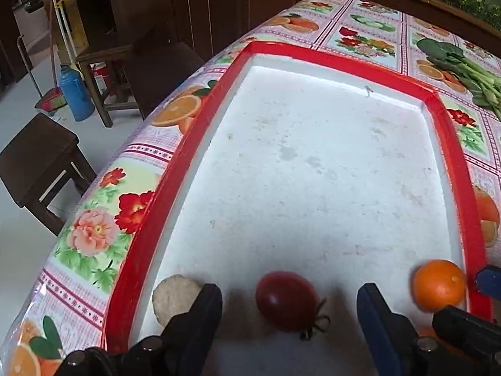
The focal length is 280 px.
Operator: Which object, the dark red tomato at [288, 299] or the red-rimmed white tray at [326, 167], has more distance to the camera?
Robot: The red-rimmed white tray
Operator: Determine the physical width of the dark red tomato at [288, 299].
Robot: About 3.0 cm
